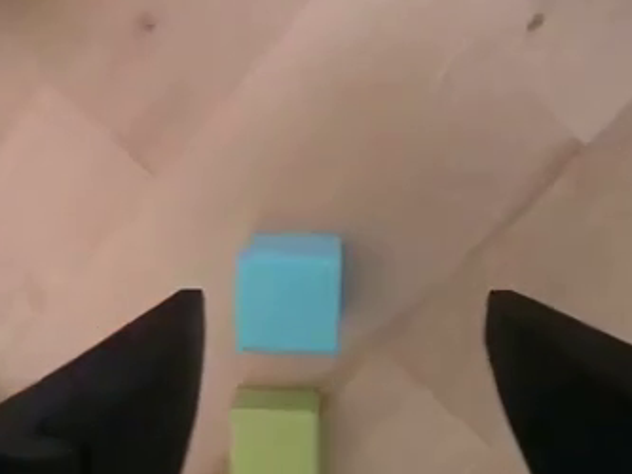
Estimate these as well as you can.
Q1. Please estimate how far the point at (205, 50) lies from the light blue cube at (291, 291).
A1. around 80 mm

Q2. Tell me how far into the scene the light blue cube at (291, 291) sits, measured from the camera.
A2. around 174 mm

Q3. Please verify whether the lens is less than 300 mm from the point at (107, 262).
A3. yes

